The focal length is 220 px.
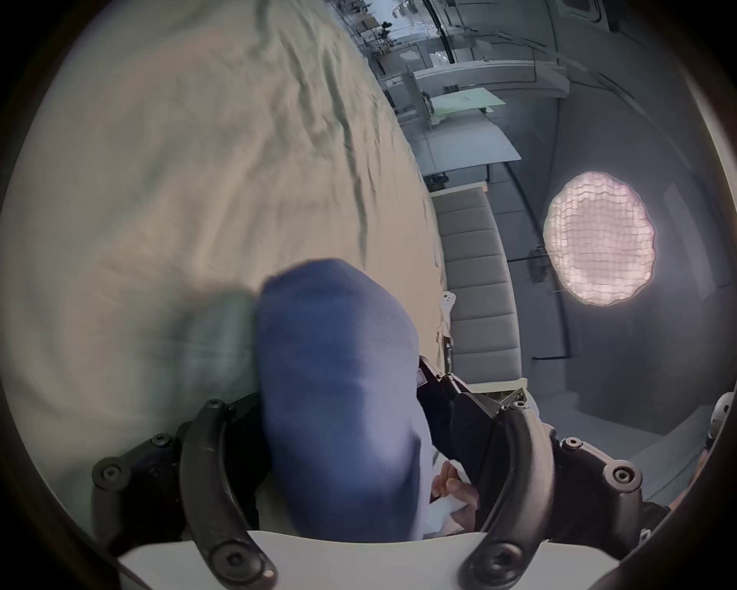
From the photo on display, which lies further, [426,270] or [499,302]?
[499,302]

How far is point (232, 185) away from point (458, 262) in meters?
1.151

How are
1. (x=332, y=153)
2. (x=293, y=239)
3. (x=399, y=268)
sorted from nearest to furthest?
(x=293, y=239), (x=332, y=153), (x=399, y=268)

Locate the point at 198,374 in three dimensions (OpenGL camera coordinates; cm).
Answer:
(-6.9, -3.2, -6.7)

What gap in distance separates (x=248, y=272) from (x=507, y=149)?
11.426 ft

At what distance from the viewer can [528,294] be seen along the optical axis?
4666mm

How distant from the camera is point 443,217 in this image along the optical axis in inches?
47.16

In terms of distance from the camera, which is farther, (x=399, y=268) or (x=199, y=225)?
(x=399, y=268)

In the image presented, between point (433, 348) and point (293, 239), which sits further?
point (433, 348)

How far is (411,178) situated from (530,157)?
8.529 meters

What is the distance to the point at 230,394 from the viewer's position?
0.079 m

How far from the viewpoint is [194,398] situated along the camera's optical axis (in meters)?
0.063

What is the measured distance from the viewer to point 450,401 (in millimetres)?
182

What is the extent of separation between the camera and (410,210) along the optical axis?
52.0cm

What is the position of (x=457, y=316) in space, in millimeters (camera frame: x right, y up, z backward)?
(440, -103, -1022)

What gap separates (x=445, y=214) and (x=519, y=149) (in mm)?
8113

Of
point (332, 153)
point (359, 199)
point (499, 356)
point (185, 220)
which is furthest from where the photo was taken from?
point (499, 356)

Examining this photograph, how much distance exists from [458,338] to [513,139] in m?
8.322

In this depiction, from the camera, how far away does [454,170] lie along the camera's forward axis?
2441mm

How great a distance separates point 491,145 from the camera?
91.16 inches

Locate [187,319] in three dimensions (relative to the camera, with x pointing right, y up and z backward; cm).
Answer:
(-7.0, -0.9, -6.5)

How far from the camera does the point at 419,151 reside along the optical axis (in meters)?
2.842

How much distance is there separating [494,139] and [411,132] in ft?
4.850
